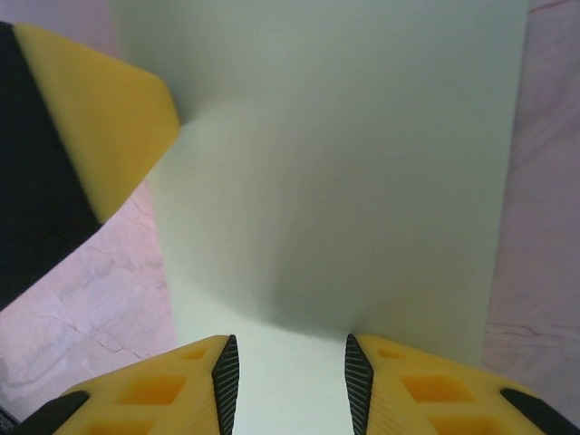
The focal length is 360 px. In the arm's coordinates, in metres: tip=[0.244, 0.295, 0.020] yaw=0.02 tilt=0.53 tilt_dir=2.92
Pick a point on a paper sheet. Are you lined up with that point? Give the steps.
Paper sheet: pixel (327, 188)
Where the gripper would land: (310, 330)
Gap right in the image ≈ 0.005 m
Gap up in the image ≈ 0.043 m
Image right, in the arm's axes = (cos(yaw), sin(yaw)) = (cos(0.02), sin(0.02)) = (1.000, 0.020)
Image up, in the arm's axes = (-sin(yaw), cos(yaw)) = (-0.020, 1.000)
Move = gap right × image right + gap up × image up = 0.005 × (1.000, 0.020) + 0.043 × (-0.020, 1.000) = (0.004, 0.043) m
Goal = tip + move = (0.244, 0.295) + (0.004, 0.043) = (0.248, 0.338) m
Distance to move = √(0.004² + 0.043²) = 0.043 m
Lined up (within 0.02 m)? 0.043 ≥ 0.02, so no
